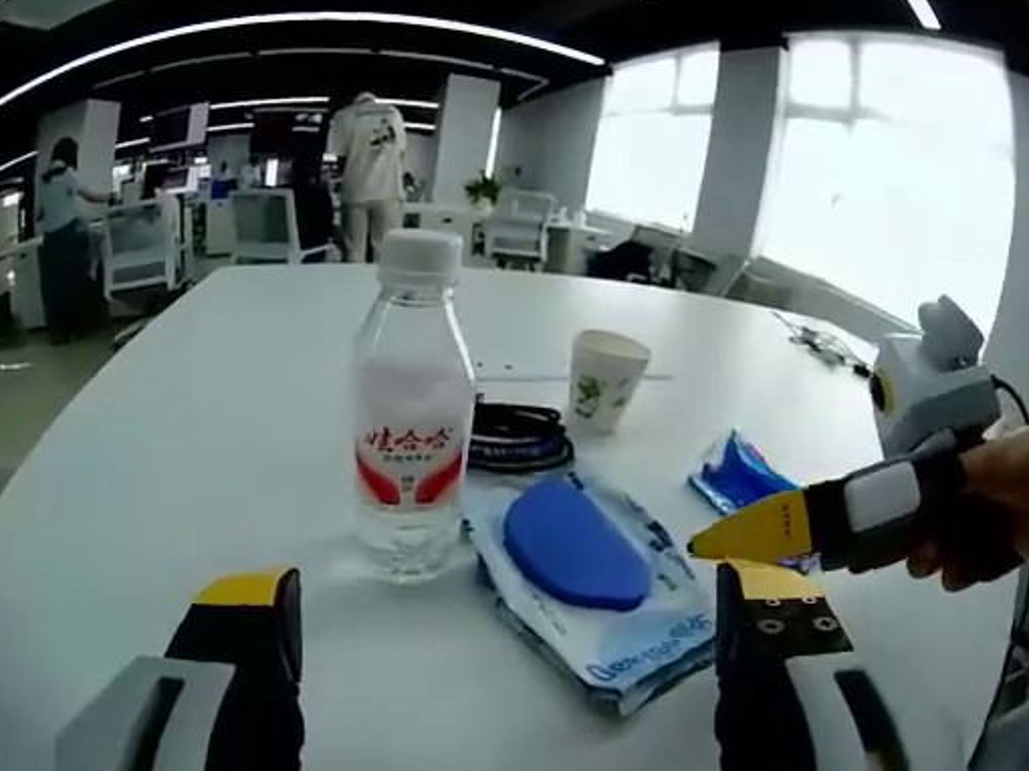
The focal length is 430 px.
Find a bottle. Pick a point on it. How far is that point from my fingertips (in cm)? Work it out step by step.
Where the fingertips would meet: at (488, 555), depth ≈ 12.4 cm
Bottle: at (416, 378), depth ≈ 16.0 cm
Ahead = object depth − fingertip depth = 16.0 − 12.4 = 3.6 cm
Right of the fingertips ≈ -2.8 cm
Down from the fingertips ≈ -5.5 cm
Total distance = √(ahead² + right² + down²) = √(3.6² + (-2.8)² + (-5.5)²) = 7.1 cm
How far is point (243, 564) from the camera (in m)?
0.198
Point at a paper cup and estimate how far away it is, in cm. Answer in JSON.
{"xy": [608, 362], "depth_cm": 35.2}
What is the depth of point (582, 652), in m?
0.175
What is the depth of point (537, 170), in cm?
510.8
